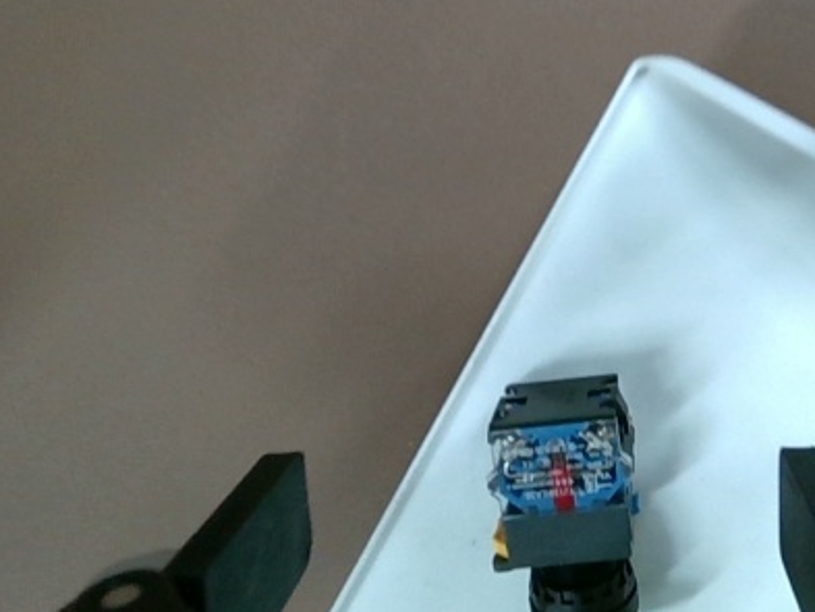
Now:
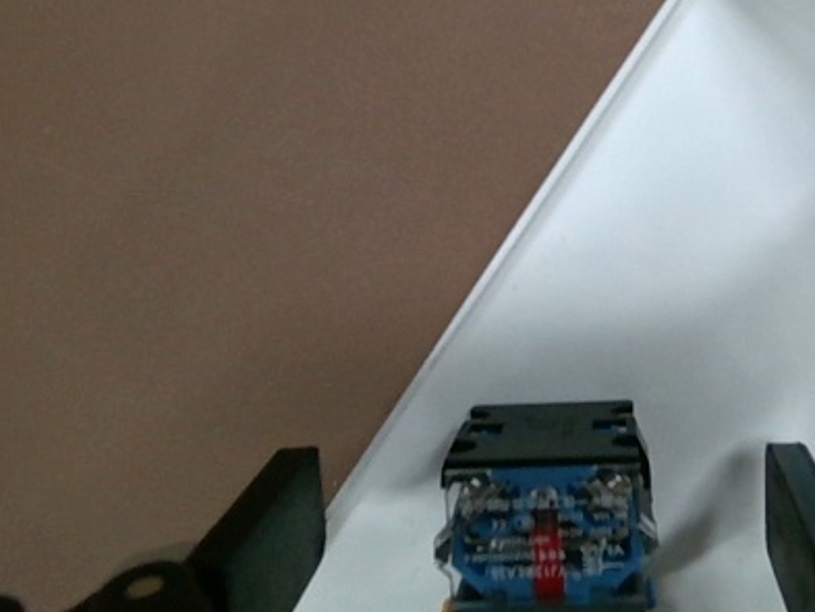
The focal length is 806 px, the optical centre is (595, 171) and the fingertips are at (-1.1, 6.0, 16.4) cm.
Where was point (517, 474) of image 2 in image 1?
[537, 431]
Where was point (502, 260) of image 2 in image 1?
[518, 282]
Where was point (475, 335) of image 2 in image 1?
[506, 332]
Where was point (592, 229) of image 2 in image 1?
[579, 257]
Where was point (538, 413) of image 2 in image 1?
[550, 388]
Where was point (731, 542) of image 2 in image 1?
[693, 468]
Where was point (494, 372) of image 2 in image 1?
[520, 358]
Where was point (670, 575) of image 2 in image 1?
[652, 493]
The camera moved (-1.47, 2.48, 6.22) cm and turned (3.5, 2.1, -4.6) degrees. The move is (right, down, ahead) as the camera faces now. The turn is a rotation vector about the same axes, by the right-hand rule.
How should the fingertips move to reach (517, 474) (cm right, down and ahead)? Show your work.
Match in image 1: (537, 431)
Lens distortion: small
Without the rotation = (537, 431) rotated by (-3.5, -2.1, 4.6) degrees = (482, 481)
Parallax in x = 482 - 517 = -35 px
Pixels from centre = 482 - 595 = -113 px
Depth = (focal length * move right - pixels from centre * move ahead) / parallax = (806 * (-1.47) - (-113) * 6.22) / (-35) = (-1184.82 - (-702.86)) / (-35) = -481.96 / (-35) = 13.8 cm
Right of the camera = (x - centre x) * depth / focal length = (517 - 595) * 13.8 / 806 = -1.3 cm
Down from the camera = (y - centre y) * depth / focal length = (474 - 171) * 13.8 / 806 = 5.2 cm
From the fingertips = (right, down, depth) - fingertips = (-1.3, 5.2, 13.8) - (-1.1, 6.0, 16.4) = (-0.2, -0.8, -2.6) cm
If I closed now, would that point be between the fingertips? maybe
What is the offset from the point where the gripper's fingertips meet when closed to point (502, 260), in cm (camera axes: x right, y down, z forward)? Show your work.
Match in image 1: (518, 282)
Lens distortion: small
Without the rotation = (518, 282) rotated by (-3.5, -2.1, 4.6) degrees = (476, 325)
Parallax in y = 325 - 260 = 65 px
Pixels from centre = 325 - 171 = 154 px
Depth = (focal length * move down - pixels from centre * move ahead) / parallax = (806 * 2.48 - 154 * 6.22) / 65 = (1998.88 - 957.88) / 65 = 1041 / 65 = 16.0 cm
Right of the camera = (x - centre x) * depth / focal length = (502 - 595) * 16.0 / 806 = -1.8 cm
Down from the camera = (y - centre y) * depth / focal length = (260 - 171) * 16.0 / 806 = 1.8 cm
From the fingertips = (right, down, depth) - fingertips = (-1.8, 1.8, 16.0) - (-1.1, 6.0, 16.4) = (-0.7, -4.2, -0.4) cm
If I closed now, would that point be between the fingertips? no
